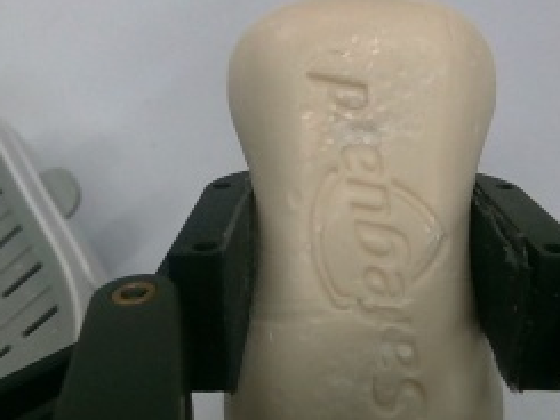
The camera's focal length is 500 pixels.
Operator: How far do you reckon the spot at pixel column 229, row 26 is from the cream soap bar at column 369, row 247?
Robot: 19.5 cm
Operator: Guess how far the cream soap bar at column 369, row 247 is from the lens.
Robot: 7.6 cm
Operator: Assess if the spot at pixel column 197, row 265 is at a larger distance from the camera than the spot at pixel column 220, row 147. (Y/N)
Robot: N
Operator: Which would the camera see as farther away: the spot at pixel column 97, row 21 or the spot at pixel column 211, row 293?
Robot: The spot at pixel column 97, row 21
